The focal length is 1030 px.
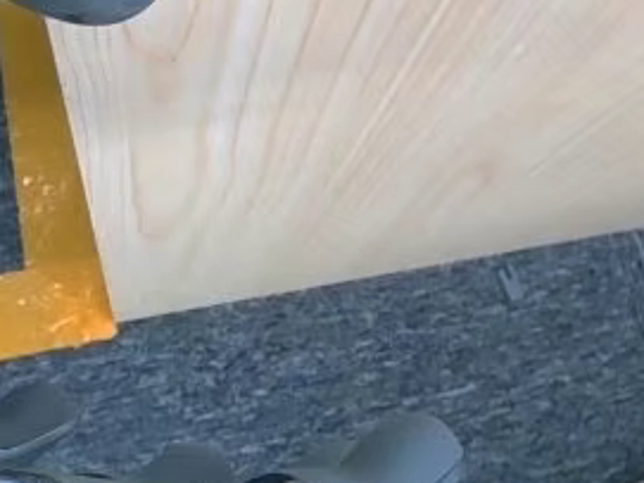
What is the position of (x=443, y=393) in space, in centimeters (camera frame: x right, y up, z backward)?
(8.5, -11.0, -76.9)

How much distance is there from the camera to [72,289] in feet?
2.407

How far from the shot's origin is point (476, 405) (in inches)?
30.41

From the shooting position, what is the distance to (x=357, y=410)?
0.756 meters

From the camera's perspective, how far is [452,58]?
1.115 feet

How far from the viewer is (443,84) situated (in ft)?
1.206

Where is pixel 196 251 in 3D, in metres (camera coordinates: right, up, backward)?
(-0.069, -0.005, -0.551)

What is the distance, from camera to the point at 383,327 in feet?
2.531

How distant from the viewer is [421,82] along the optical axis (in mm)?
359

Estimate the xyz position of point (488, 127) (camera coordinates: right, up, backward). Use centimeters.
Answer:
(6.7, 4.8, -43.4)

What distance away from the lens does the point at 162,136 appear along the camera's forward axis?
0.352 m

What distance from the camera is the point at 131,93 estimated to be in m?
0.305

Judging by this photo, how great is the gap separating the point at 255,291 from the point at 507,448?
0.217 meters

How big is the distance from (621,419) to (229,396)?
0.288 metres
